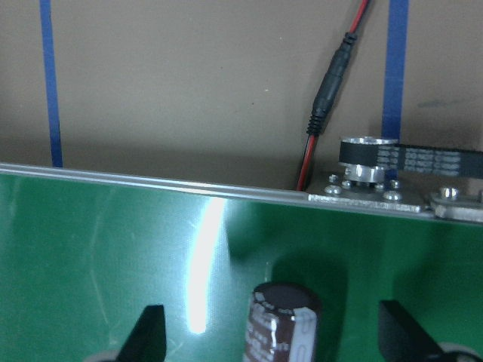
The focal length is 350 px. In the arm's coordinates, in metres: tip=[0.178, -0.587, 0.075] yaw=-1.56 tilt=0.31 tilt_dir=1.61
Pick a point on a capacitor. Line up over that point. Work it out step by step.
Capacitor: pixel (281, 335)
Going straight down, the gripper lands at: (269, 309)
Error right in the image ≈ 0.009 m
Error up in the image ≈ -0.002 m
Image right, in the arm's axes = (cos(yaw), sin(yaw)) = (cos(-1.56), sin(-1.56)) = (0.011, -1.000)
Image up, in the arm's axes = (-sin(yaw), cos(yaw)) = (1.000, 0.011)
Move = error right * image right + error up * image up = 0.009 * (0.011, -1.000) + (-0.002) * (1.000, 0.011) = (-0.002, -0.009) m
Goal = tip + move = (0.178, -0.587) + (-0.002, -0.009) = (0.176, -0.596) m
Distance to move = sqrt((-0.002)^2 + (-0.009)^2) = 0.009 m
Lined up already (within 0.02 m)? 0.009 < 0.02, so yes
